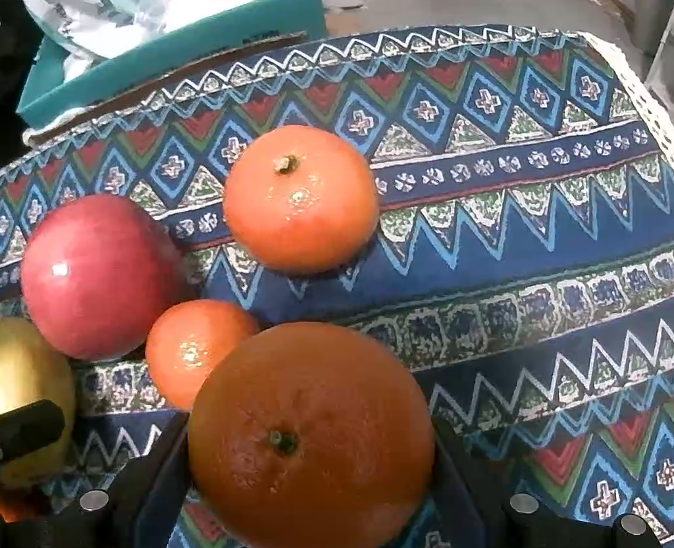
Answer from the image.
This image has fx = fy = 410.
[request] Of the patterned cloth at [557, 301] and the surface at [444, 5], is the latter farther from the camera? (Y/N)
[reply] Y
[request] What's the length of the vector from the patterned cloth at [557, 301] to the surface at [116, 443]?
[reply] 21.3cm
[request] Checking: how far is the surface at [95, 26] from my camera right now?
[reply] 36.0cm
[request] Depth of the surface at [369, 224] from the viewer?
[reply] 15.8cm
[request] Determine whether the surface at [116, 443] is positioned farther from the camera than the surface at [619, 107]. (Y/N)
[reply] N
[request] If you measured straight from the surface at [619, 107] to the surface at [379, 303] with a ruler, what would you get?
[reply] 19.1cm
